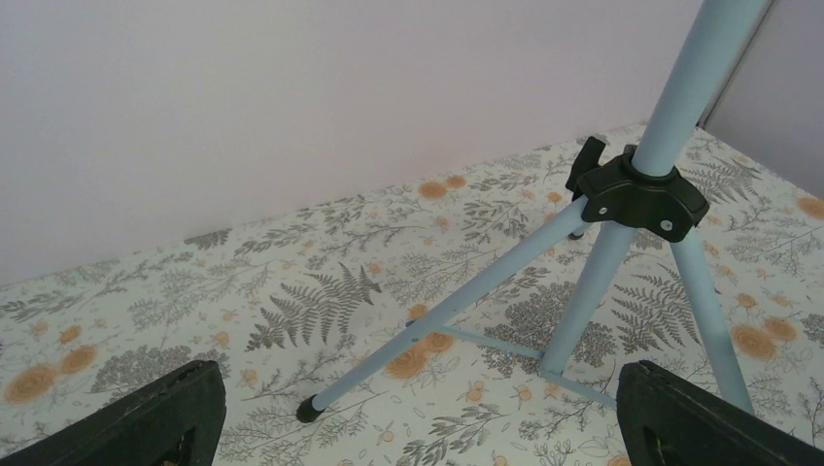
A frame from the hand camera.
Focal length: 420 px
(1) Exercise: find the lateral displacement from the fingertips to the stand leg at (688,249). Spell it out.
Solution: Fourteen centimetres right
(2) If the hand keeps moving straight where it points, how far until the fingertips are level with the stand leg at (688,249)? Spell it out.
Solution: Twelve centimetres
